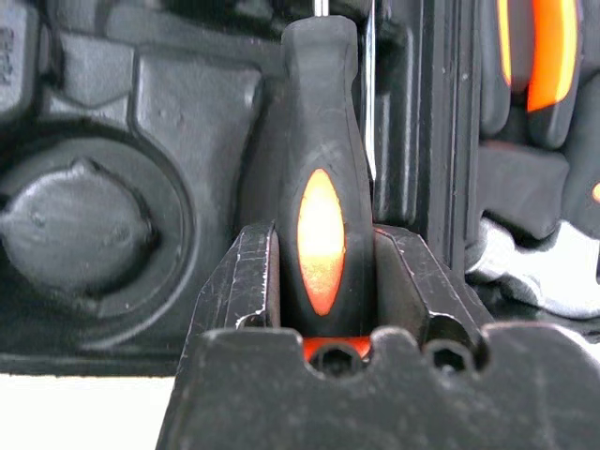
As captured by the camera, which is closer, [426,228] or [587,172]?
[426,228]

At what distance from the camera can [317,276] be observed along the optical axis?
0.08 m

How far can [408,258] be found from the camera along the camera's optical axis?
7.4cm

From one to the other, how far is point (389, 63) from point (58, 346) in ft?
0.41

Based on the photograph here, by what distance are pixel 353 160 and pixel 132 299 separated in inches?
2.51

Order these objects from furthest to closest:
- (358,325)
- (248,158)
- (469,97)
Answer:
(469,97) → (248,158) → (358,325)

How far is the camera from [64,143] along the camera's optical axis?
0.09 metres

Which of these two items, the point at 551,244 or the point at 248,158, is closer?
the point at 248,158

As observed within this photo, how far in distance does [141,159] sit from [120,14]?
0.04 meters

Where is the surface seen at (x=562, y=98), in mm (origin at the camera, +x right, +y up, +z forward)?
(103, 48, 145)

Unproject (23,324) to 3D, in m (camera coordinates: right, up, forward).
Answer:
(-0.062, -0.024, 0.083)

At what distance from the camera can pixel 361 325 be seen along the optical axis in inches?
3.10

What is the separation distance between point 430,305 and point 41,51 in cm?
10.3

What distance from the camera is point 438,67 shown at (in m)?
0.12

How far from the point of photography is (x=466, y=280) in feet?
0.45

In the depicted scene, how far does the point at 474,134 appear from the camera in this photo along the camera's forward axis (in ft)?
0.42

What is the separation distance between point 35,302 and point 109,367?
23mm

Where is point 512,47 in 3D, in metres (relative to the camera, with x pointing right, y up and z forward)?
(0.083, 0.067, 0.143)

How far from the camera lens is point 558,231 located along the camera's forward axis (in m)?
0.15

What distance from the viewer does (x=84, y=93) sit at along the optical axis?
0.301 ft

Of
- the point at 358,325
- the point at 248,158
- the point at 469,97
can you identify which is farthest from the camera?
the point at 469,97

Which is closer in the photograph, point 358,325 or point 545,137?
point 358,325
